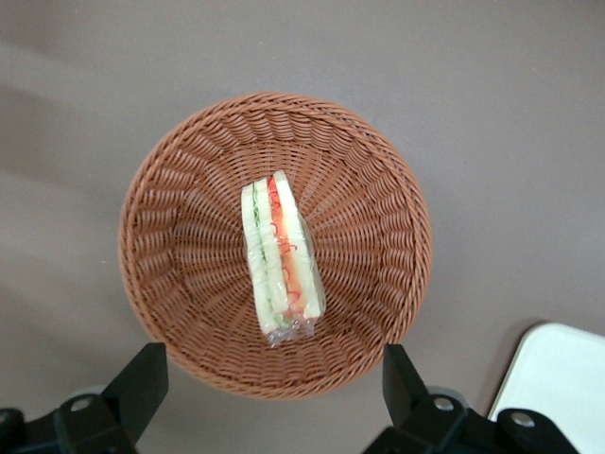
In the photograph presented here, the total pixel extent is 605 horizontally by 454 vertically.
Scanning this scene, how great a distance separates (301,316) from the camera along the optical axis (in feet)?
0.902

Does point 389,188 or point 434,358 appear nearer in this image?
point 389,188

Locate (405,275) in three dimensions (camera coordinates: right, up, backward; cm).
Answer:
(9.6, -4.2, -35.3)

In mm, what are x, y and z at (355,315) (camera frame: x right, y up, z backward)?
(54, -89, -391)

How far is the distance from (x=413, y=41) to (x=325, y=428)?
1.426ft

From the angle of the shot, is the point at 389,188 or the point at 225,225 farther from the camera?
the point at 225,225

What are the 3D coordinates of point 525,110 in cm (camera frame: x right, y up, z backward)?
(22.6, 12.5, -37.4)

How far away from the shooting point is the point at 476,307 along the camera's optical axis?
406mm

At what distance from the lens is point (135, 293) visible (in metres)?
0.348

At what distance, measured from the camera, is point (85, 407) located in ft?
0.337

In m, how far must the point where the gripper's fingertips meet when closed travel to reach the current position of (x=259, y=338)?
0.250

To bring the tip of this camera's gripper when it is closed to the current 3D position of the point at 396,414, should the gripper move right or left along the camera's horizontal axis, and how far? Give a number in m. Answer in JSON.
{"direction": "right", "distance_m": 0.043}

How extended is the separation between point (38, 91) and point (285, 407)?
1.407ft

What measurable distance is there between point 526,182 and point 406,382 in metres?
0.351

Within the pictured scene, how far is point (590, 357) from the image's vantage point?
0.412 meters

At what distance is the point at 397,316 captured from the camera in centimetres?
34.9

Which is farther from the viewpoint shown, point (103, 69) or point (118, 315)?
point (118, 315)

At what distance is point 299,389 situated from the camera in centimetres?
36.1

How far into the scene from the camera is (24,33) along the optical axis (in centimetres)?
36.2

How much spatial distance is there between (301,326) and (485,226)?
23.9 centimetres

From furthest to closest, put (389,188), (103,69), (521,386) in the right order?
(521,386), (103,69), (389,188)

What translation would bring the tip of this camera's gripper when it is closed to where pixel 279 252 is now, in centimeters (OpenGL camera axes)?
(-0.8, 3.6, -13.0)

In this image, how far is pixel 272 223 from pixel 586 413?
0.430 metres

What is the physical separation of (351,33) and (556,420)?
1.600ft

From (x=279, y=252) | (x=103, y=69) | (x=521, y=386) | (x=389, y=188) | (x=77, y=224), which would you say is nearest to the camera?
(x=279, y=252)

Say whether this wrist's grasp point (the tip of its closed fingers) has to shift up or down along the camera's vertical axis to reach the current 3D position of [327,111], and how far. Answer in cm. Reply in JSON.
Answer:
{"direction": "up", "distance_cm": 15.8}

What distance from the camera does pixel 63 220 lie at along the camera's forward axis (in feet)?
1.281
